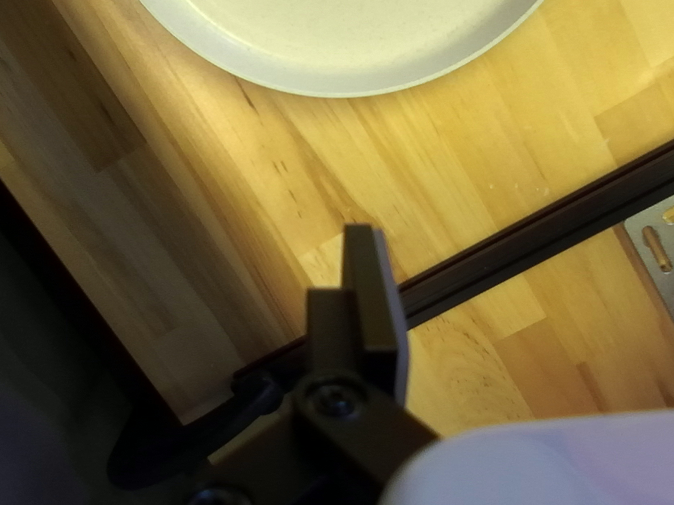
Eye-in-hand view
Query: Which one is closer up, the surface at (255, 202) or the surface at (264, 443)?
Result: The surface at (264, 443)
Query: At what distance from the camera does the surface at (149, 139) appear?
Result: Approximately 41.6 centimetres
Query: Tell me how far it is between the surface at (654, 92) and the surface at (625, 226).
Result: Approximately 7.1 centimetres
Query: Estimate the camera's range to the surface at (509, 320).
Result: Approximately 45.1 centimetres
Query: Checking: how far is the surface at (625, 226) from my camera right now?
Result: Approximately 42.9 centimetres
Query: distance from camera to the surface at (266, 329)?
Result: Approximately 45.4 centimetres
